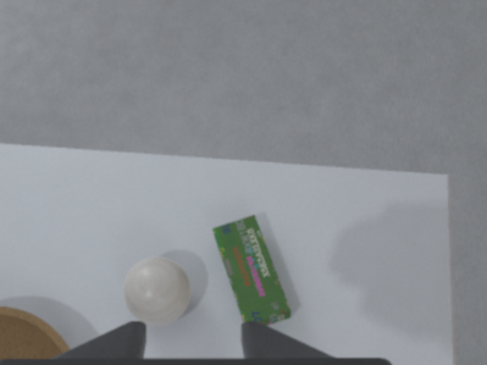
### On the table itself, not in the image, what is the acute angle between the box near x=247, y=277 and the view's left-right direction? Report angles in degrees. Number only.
71

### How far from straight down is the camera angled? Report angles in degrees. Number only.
27

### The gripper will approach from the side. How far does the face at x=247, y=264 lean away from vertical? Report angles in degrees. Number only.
90

